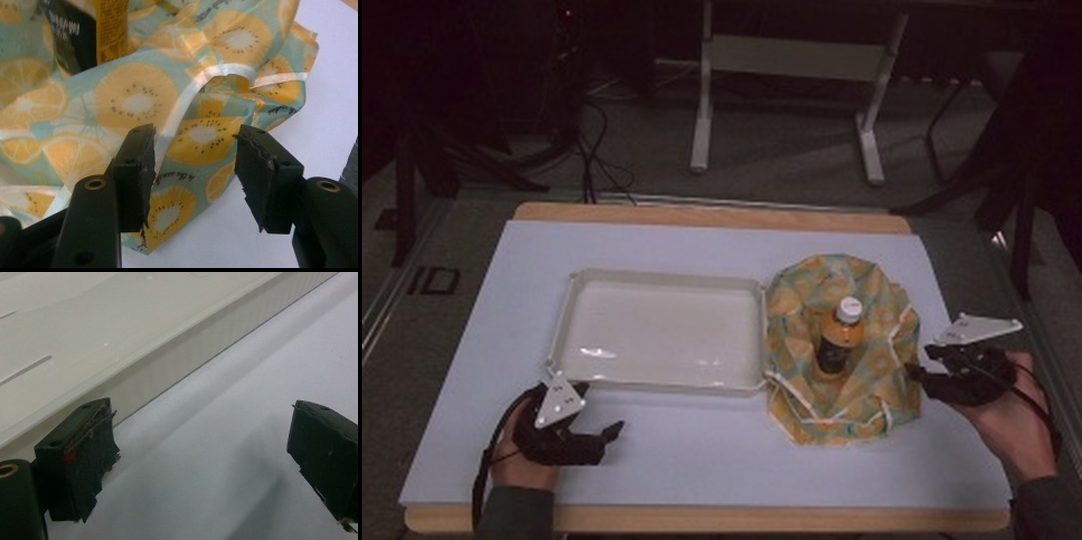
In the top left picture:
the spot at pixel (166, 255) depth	18 centimeters.
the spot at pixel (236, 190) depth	21 centimeters.
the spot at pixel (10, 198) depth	14 centimeters.
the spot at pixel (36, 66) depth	18 centimeters.
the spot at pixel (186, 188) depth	16 centimeters.
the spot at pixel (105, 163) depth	12 centimeters.
